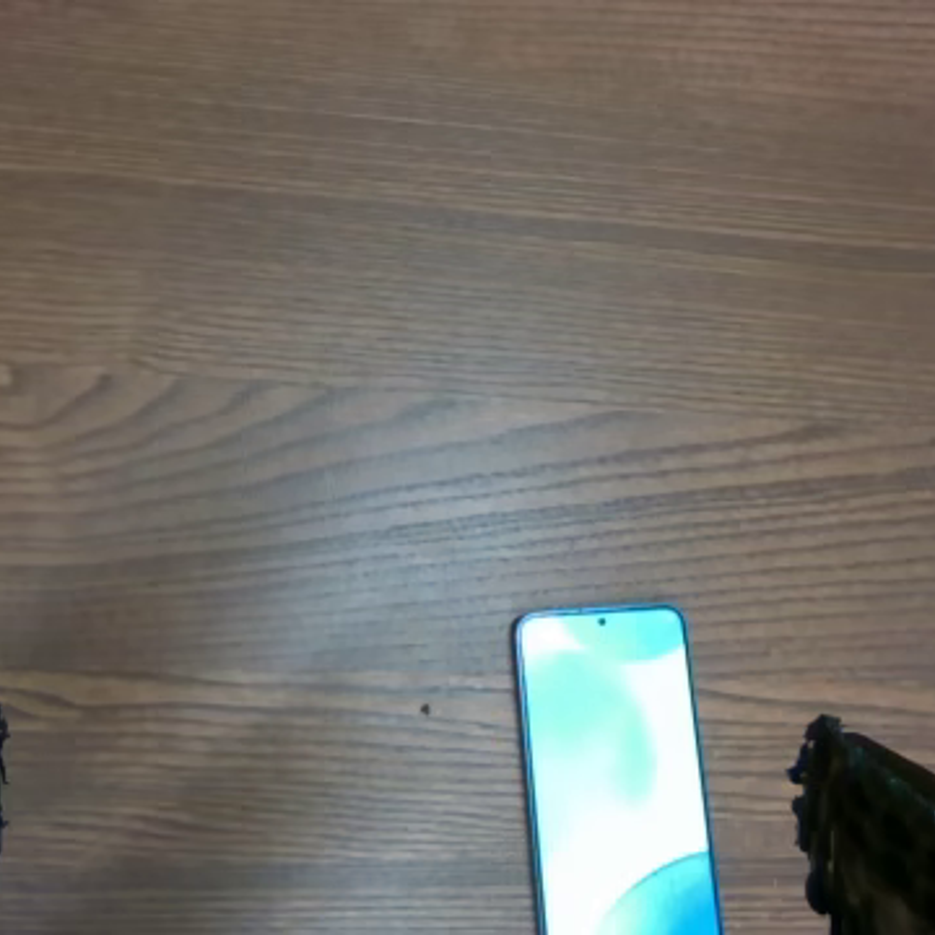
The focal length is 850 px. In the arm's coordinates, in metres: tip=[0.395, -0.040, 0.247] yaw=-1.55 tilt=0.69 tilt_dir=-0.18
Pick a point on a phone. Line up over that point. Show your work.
Phone: at (606, 699)
Spot straight below the gripper: (299, 689)
Gap right in the picture ≈ 0.126 m
Gap up in the picture ≈ -0.003 m
Picture right, in the arm's axes = (cos(yaw), sin(yaw)) = (cos(-1.55), sin(-1.55)) = (0.021, -1.000)
Picture up, in the arm's axes = (-sin(yaw), cos(yaw)) = (1.000, 0.021)
Move = gap right × picture right + gap up × picture up = 0.126 × (0.021, -1.000) + (-0.003) × (1.000, 0.021) = (0.000, -0.126) m
Goal = tip + move = (0.395, -0.040) + (0.000, -0.126) = (0.395, -0.166) m
Distance to move = √(0.000² + (-0.126)²) = 0.126 m
Lined up to begin with (within 0.02 m)? 0.126 ≥ 0.02, so no
